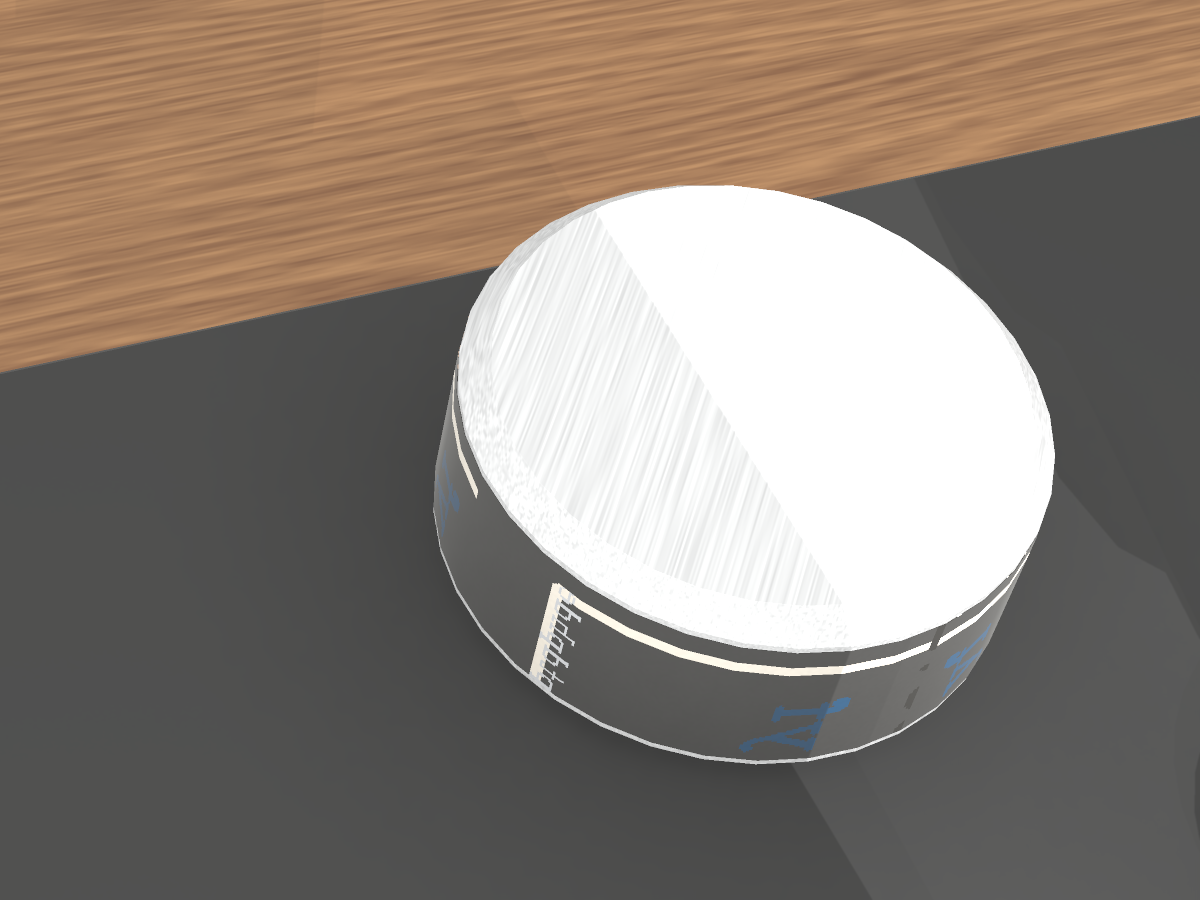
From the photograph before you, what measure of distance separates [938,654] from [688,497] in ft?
0.134

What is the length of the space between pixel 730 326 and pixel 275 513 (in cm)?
7.1

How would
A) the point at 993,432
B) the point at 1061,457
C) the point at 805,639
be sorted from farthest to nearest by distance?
1. the point at 1061,457
2. the point at 993,432
3. the point at 805,639

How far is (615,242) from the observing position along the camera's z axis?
0.422 metres

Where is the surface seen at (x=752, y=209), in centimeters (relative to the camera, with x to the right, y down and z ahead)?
(2.2, -3.5, 43.1)

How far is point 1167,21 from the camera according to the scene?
6.405 ft

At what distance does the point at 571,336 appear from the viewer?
40.9 centimetres

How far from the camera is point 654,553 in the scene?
38.6cm

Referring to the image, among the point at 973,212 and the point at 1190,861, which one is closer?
the point at 1190,861

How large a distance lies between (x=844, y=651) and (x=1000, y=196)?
13.2 centimetres

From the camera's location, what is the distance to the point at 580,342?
40.8 centimetres

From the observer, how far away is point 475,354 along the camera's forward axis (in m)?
0.406

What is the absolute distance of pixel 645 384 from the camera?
0.405m

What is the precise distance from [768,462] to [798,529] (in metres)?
0.012

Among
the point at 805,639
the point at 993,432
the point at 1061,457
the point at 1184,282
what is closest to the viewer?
the point at 805,639

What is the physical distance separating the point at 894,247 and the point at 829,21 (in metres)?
1.487

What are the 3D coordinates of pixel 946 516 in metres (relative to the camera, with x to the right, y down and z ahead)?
(0.047, 0.009, 0.399)

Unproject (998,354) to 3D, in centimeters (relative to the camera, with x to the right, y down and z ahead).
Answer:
(5.7, -1.4, 42.1)

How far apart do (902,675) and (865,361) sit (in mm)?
46

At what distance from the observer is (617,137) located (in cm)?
179.1

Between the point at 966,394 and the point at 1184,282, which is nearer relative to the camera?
the point at 966,394

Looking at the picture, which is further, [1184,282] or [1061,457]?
[1184,282]

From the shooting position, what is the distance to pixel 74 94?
1735 millimetres
